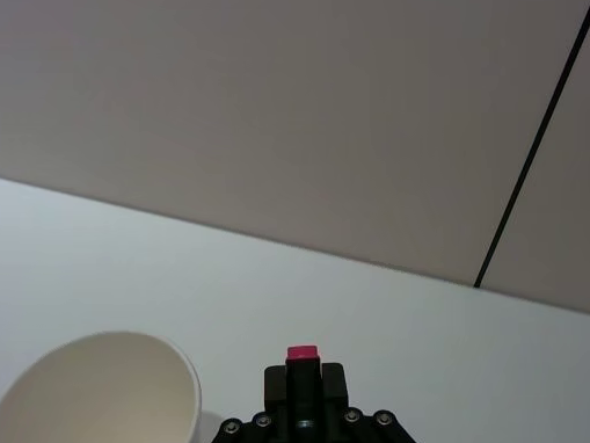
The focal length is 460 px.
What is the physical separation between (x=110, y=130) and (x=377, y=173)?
0.274 metres

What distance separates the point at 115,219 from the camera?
0.468 m

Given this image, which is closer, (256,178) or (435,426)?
(435,426)

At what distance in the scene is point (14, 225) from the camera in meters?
0.463

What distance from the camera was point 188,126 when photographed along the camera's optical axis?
1.459ft

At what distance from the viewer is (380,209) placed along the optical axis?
0.436 meters

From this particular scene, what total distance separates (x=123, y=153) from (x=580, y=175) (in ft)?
1.405

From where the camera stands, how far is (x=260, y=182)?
17.98 inches

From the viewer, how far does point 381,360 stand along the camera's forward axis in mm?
382

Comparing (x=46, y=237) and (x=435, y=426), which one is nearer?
(x=435, y=426)

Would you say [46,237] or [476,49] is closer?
[476,49]

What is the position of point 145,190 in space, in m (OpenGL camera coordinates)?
(-0.165, 0.034, -0.504)

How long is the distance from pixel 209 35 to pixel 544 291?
39.0 centimetres

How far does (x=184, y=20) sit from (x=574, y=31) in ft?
0.976

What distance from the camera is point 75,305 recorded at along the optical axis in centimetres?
41.0

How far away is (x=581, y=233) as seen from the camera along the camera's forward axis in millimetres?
391

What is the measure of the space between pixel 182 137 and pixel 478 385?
35.1 centimetres

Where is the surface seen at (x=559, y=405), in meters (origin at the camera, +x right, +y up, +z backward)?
(0.216, -0.150, -0.360)

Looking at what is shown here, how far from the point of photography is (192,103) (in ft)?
1.410

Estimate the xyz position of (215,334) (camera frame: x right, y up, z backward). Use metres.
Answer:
(-0.070, -0.099, -0.396)

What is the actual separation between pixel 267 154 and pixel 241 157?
0.027 m
